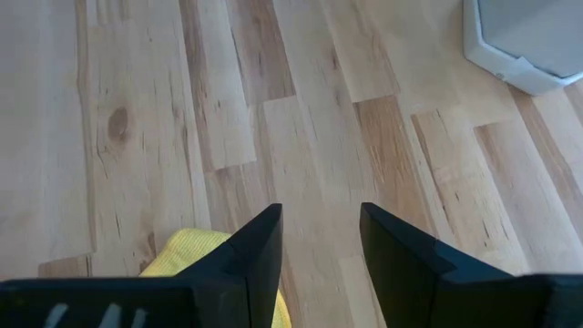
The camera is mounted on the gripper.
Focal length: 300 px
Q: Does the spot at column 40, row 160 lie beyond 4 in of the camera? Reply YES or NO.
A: YES
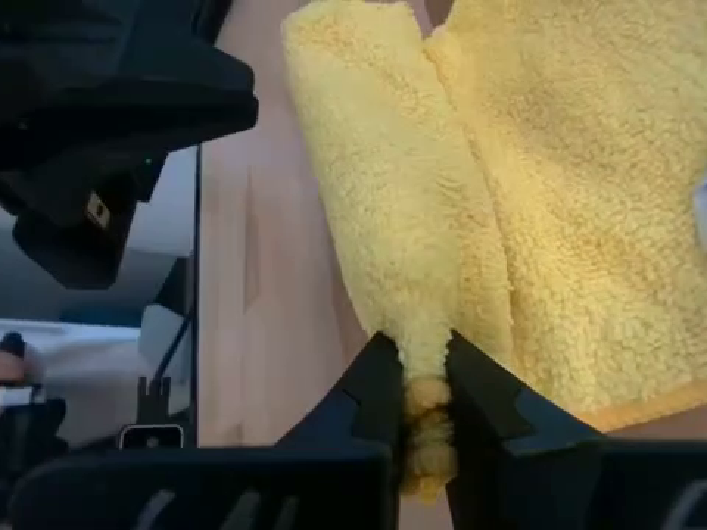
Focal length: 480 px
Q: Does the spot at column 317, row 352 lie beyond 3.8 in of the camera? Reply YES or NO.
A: YES
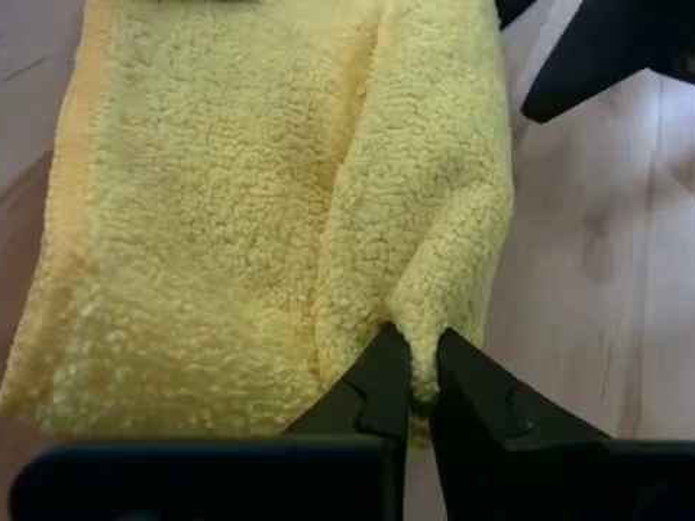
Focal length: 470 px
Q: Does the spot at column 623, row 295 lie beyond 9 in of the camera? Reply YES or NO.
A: NO
